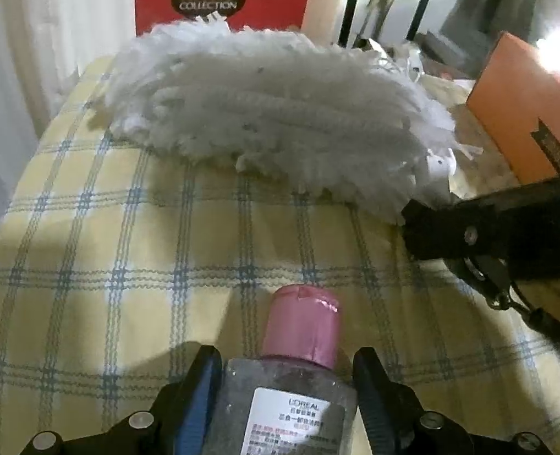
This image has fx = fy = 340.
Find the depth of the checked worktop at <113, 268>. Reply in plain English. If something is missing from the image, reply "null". Roughly 13.8 centimeters.
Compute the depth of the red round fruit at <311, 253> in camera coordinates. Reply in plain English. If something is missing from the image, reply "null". null
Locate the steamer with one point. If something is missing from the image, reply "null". null
